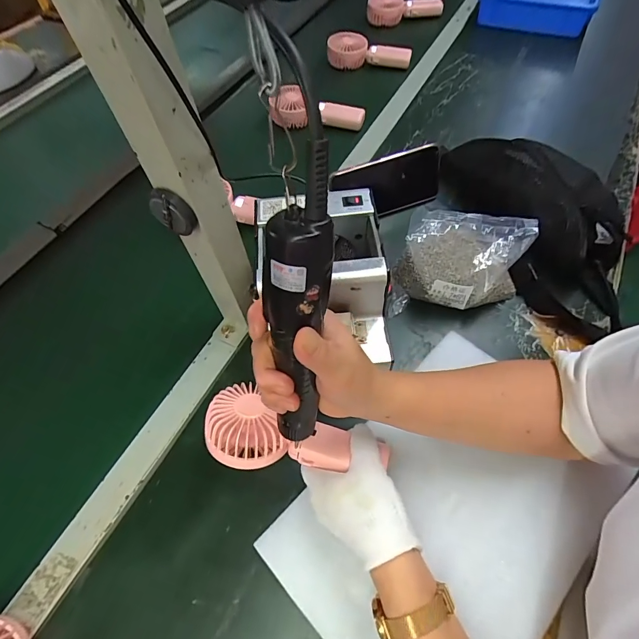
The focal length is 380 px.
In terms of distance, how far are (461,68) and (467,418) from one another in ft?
2.527

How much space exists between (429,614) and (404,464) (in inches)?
5.37

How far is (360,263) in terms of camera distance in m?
0.356

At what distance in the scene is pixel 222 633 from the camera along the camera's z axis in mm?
334

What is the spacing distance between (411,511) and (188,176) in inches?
14.60

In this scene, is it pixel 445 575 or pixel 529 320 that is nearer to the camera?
pixel 445 575

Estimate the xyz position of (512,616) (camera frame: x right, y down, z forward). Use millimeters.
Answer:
(167, 257, 328)

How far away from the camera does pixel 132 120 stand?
0.261m

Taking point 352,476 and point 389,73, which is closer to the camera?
point 352,476

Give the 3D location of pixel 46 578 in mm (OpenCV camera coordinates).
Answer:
(-260, 247, 361)

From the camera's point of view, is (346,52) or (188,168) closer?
(188,168)

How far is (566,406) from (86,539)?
469 millimetres

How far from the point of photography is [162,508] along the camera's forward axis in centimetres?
39.1

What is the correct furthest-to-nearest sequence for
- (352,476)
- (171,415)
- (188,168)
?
(171,415)
(352,476)
(188,168)

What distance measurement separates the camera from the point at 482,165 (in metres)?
0.565

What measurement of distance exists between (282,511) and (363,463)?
0.109m

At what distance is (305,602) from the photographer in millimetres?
335

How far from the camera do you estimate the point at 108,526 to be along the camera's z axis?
383mm

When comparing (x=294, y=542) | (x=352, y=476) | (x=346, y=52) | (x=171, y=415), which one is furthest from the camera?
(x=346, y=52)

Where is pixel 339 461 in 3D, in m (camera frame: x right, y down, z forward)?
(0.019, 0.132, 0.353)

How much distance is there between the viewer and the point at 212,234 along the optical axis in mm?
351

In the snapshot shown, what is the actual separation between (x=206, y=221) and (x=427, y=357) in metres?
0.290

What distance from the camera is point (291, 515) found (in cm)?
37.1
